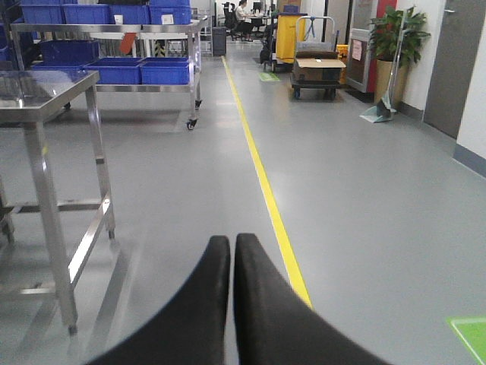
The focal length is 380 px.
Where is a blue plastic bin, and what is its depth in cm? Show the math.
Pixel: (81, 13)
Opposite edges: (64, 14), (108, 14)
Apparent span = 108 − 64 = 44 px
Physical span ≈ 35.8 cm
Depth = focal length × physical span ÷ apparent span = 380 × 35.8 ÷ 44 = 309.2 cm
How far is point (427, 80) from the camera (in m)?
3.490
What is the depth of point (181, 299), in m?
0.080
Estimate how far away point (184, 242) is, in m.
1.779
